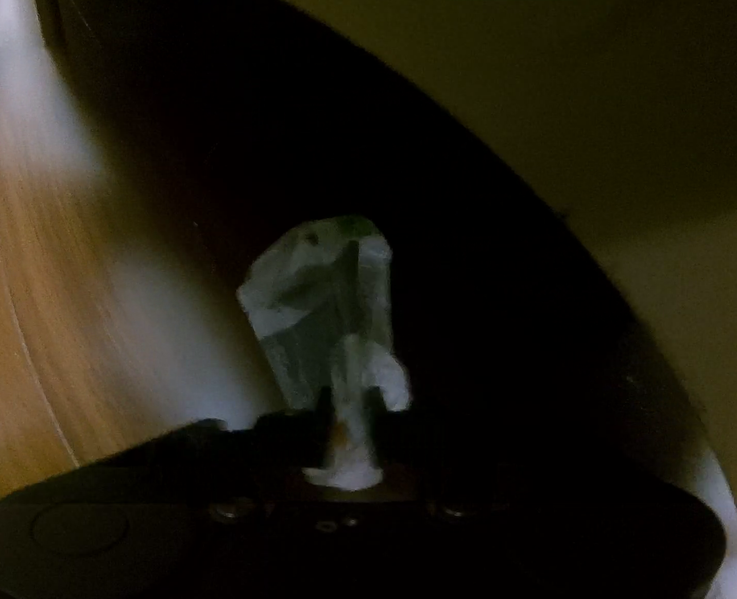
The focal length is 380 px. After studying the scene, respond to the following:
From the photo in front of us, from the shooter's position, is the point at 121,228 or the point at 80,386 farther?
the point at 121,228

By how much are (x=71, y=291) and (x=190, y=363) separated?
0.10 m

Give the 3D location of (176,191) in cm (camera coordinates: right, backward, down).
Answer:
(-12.7, -22.5, -7.3)

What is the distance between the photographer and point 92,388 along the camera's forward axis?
0.17 meters

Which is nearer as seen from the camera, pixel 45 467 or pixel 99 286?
pixel 45 467

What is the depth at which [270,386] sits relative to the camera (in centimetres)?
19.3

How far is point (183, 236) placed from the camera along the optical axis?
0.705 feet

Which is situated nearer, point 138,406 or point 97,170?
point 138,406

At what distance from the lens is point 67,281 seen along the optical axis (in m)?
0.18

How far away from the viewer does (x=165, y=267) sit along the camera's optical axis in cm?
20.5

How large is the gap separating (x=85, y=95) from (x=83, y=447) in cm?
29.9

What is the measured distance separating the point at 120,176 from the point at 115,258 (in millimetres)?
67

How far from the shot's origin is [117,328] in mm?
185

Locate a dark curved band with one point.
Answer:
(410, 136)

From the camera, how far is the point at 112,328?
0.18m

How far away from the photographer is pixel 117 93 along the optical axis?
0.25 meters

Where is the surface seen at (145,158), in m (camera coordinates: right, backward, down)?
(-0.159, -0.229, -0.103)

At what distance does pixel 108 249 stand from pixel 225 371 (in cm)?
11.2
